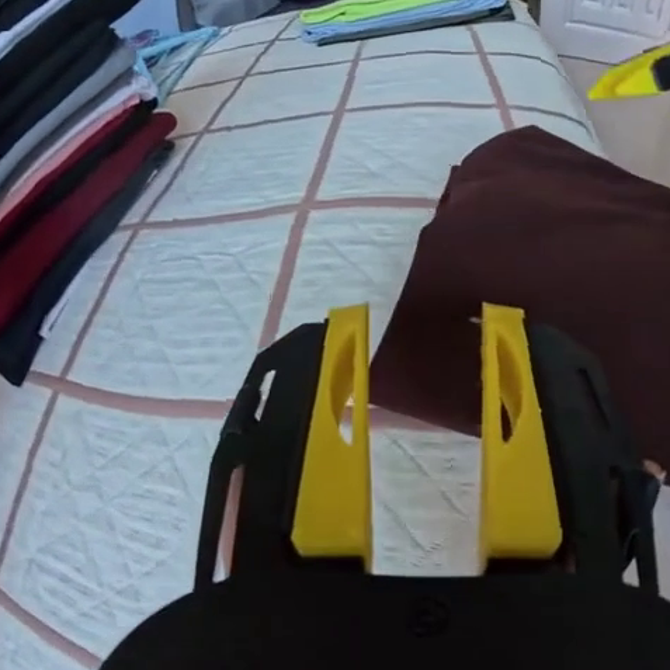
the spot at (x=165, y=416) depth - 28.9cm
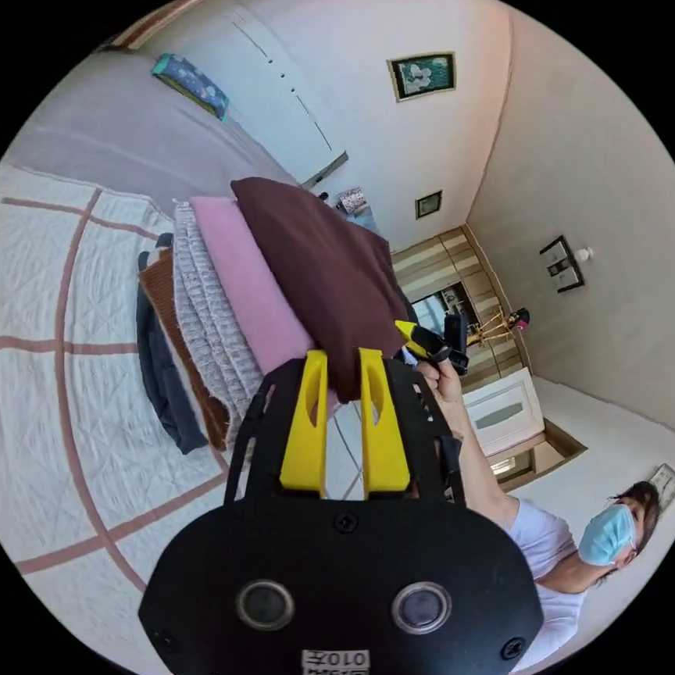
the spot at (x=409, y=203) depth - 281.8cm
